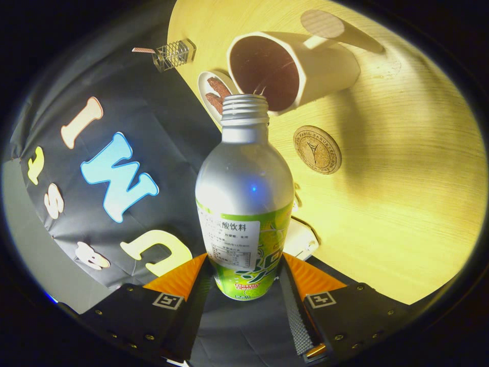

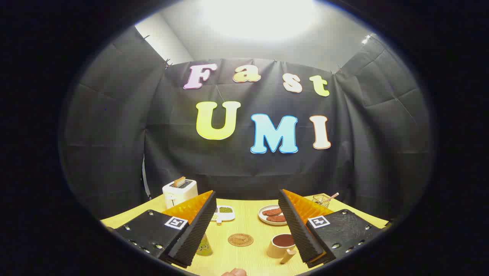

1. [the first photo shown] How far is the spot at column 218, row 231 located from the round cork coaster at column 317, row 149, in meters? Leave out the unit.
0.249
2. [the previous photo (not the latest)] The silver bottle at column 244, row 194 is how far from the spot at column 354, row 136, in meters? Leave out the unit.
0.202
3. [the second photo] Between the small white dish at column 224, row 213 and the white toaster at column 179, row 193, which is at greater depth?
small white dish
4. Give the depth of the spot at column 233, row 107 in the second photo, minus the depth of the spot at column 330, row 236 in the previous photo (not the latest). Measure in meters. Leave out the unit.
0.390
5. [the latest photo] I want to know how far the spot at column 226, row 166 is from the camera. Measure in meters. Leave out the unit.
0.764
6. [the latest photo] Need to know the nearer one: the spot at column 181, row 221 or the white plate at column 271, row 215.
spot at column 181, row 221
